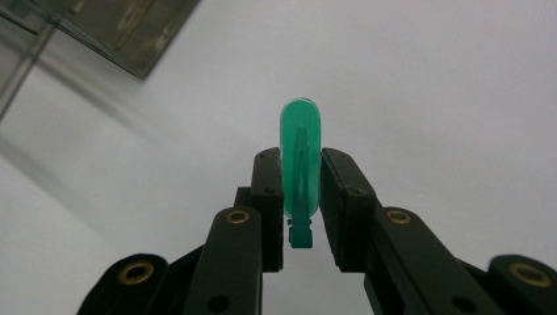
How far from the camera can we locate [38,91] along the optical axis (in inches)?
8.44

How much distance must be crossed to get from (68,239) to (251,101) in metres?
0.156

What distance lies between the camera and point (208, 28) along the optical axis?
0.671ft

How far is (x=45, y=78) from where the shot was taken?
215mm

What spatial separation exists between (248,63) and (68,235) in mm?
171

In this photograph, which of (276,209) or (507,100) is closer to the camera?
(276,209)

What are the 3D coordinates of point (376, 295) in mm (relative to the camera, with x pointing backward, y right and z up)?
(-70, 24, -34)

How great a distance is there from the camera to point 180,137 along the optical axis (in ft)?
0.638

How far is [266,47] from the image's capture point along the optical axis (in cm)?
19.7

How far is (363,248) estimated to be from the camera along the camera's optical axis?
79mm

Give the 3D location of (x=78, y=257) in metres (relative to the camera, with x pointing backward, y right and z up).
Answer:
(-0.191, -0.135, -0.068)

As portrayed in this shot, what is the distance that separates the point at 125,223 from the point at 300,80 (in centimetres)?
15.1

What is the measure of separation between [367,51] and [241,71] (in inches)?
3.36

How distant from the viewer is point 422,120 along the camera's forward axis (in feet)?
0.580

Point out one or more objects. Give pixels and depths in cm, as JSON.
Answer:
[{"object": "small green clip", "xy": [300, 158], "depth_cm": 9.5}]

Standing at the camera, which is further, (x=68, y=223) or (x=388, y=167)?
(x=68, y=223)

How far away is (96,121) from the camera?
20.4 cm

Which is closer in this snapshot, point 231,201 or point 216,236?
point 216,236
